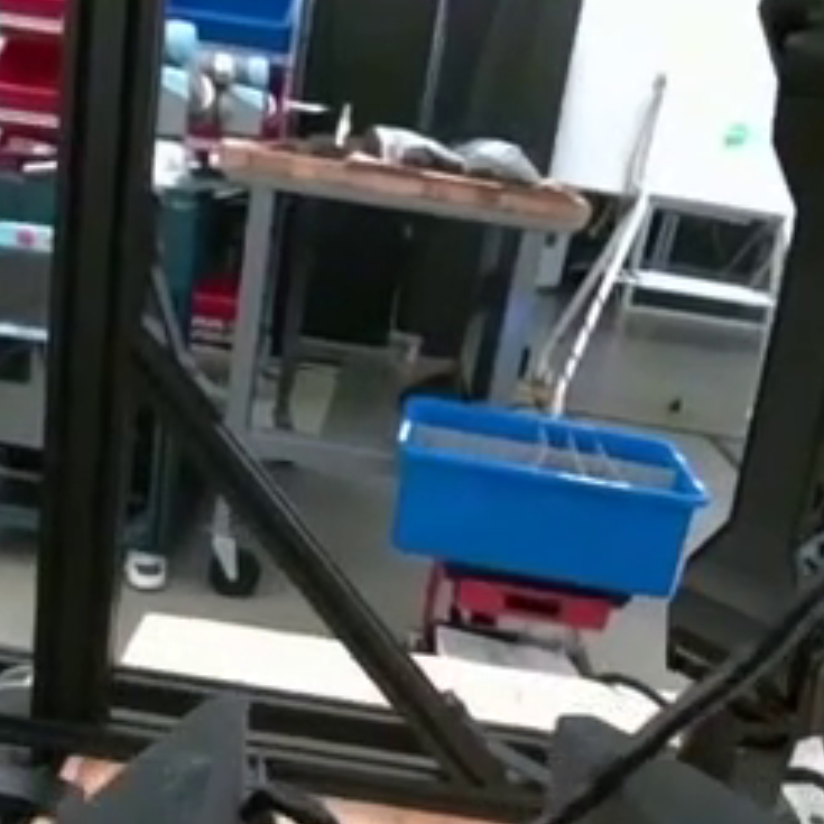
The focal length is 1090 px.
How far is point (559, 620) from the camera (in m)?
2.086
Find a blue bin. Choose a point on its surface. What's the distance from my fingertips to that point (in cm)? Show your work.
Where the fingertips would meet: at (410, 753), depth ≈ 10.9 cm
Blue bin: at (549, 499), depth ≈ 192.8 cm
Forward = object depth − fingertip depth = 192.8 − 10.9 = 181.9 cm
Right of the fingertips ≈ 42.4 cm
Down from the fingertips ≈ -13.9 cm
Straight-line distance = √(forward² + right² + down²) = √(181.9² + 42.4² + (-13.9)²) = 187.3 cm
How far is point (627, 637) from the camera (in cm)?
249.8
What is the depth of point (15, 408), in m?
2.480
